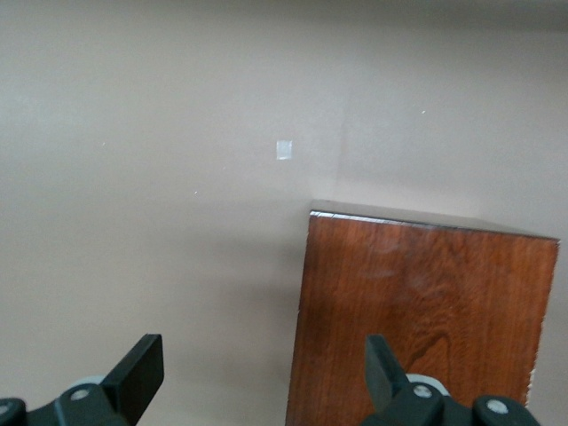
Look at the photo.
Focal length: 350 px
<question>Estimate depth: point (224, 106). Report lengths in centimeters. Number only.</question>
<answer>56.8</answer>
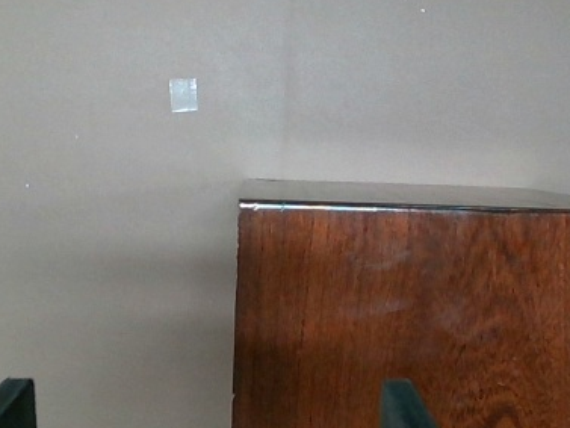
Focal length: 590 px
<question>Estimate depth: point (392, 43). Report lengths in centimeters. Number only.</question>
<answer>53.0</answer>
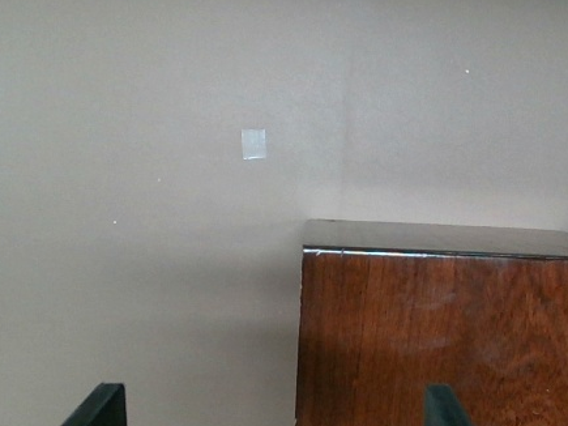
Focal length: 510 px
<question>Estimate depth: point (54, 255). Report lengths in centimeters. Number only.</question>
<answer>54.3</answer>
